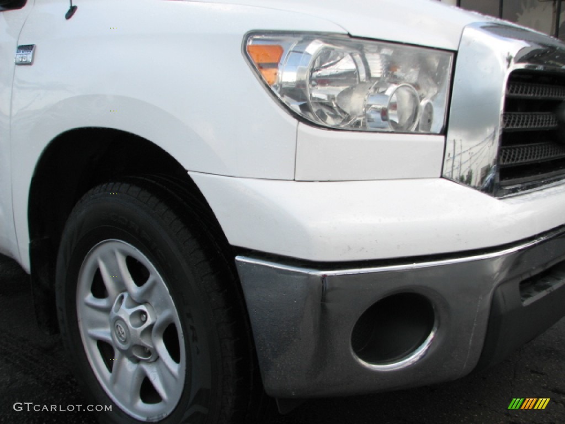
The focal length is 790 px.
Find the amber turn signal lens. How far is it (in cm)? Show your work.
Position in the image: (266, 60)
Opposite edges: (260, 44), (275, 81)
Size in pixels = √((275 − 260)² + (81 − 44)²) = 40 px
Real size ≈ 9.4 cm
Distance = focal length × real size / size in pixels = 790 × 9.4 / 40 = 185.7 cm
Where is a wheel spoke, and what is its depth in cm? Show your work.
Position in the image: (127, 278)
Opposite edges: (115, 250), (139, 303)
Size in pixels = √((139 − 115)² + (303 − 250)²) = 58 px
Real size ≈ 15.6 cm
Distance = focal length × real size / size in pixels = 790 × 15.6 / 58 = 212.5 cm
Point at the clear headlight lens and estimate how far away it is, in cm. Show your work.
Position in the image: (355, 81)
Opposite edges: (250, 61), (447, 98)
Size in pixels = √((447 − 250)² + (98 − 61)²) = 200 px
Real size ≈ 47.3 cm
Distance = focal length × real size / size in pixels = 790 × 47.3 / 200 = 186.8 cm
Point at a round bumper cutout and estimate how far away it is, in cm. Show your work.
Position in the image: (394, 331)
Opposite edges: (355, 355), (432, 306)
Size in pixels = √((432 − 355)² + (355 − 306)²) = 91 px
Real size ≈ 21.5 cm
Distance = focal length × real size / size in pixels = 790 × 21.5 / 91 = 186.6 cm
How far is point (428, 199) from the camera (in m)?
1.81
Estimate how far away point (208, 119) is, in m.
1.82
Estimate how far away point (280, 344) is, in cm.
179.8
